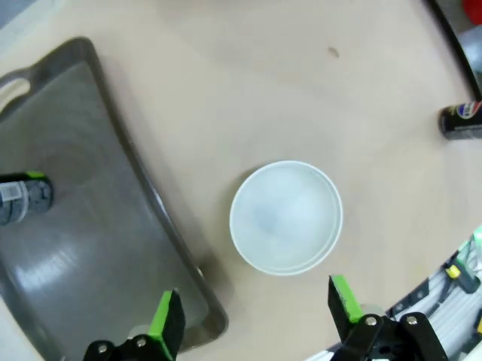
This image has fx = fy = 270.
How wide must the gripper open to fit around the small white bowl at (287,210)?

That'd be about 12.0 centimetres.

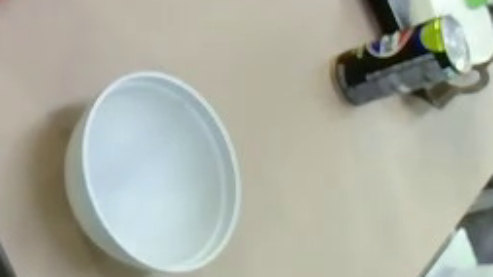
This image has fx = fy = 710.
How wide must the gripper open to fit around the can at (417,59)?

That'd be about 5.3 centimetres.

